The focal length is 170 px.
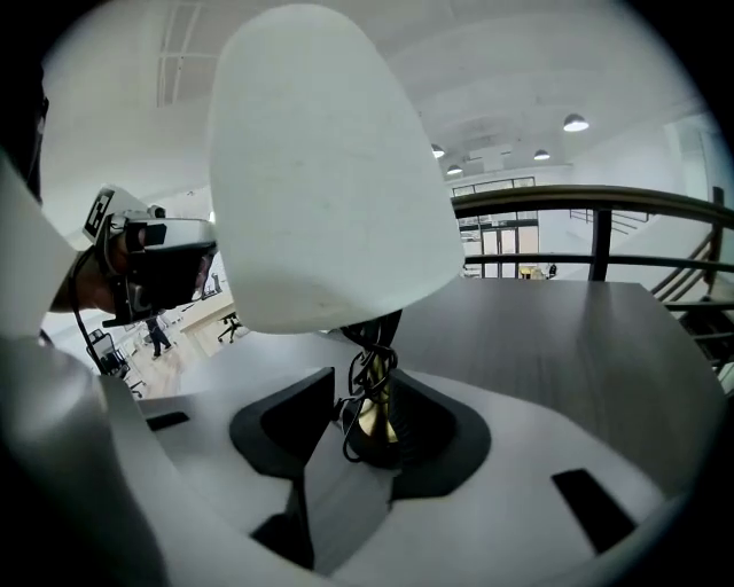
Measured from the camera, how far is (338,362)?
34.9 centimetres

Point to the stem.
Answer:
(376, 407)

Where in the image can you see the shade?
(321, 195)

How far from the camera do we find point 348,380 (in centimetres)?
29.5
